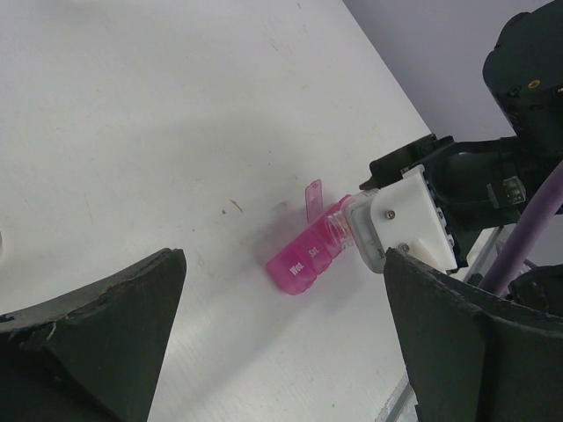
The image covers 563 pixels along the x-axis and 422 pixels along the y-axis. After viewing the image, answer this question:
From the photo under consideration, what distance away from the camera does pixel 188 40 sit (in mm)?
375

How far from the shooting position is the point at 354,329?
13.29 inches

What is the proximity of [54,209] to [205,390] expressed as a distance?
161 mm

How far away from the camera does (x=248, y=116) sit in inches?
14.92

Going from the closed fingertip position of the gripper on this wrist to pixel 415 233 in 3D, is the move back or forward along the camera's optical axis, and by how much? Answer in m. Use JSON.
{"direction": "forward", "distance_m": 0.033}

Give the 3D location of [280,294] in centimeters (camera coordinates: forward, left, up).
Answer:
(30.5, 0.1, -7.1)

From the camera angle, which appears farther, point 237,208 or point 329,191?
point 329,191

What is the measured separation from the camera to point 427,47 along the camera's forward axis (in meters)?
0.641

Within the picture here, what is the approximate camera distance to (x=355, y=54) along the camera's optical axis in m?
0.601

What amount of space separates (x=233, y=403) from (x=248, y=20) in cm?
44.7

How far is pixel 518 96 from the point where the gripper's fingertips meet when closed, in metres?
0.129

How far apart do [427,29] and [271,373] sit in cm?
65.2

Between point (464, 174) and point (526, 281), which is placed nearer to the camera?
point (464, 174)

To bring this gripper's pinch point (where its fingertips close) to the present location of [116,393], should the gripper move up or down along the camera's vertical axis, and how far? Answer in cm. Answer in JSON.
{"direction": "down", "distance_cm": 3.0}

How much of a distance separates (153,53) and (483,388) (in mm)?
372

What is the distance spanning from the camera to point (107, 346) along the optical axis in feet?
0.288

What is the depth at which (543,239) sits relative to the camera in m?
0.636

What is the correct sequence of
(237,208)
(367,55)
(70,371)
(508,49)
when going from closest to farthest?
1. (70,371)
2. (508,49)
3. (237,208)
4. (367,55)

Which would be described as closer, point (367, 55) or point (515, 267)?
point (515, 267)

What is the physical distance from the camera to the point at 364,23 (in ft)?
2.273

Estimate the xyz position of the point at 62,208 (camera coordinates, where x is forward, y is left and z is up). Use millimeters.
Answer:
(234, 150, 4)

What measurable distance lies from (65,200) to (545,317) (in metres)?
0.266

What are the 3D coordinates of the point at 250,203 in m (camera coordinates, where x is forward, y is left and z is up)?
(0.330, 0.030, 0.010)

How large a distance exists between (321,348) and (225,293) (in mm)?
103

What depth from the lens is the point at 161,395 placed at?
22.1cm

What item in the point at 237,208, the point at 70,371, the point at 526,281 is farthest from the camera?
the point at 526,281

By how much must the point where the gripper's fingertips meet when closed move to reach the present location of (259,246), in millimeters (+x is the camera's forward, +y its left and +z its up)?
(166, 20, -11)
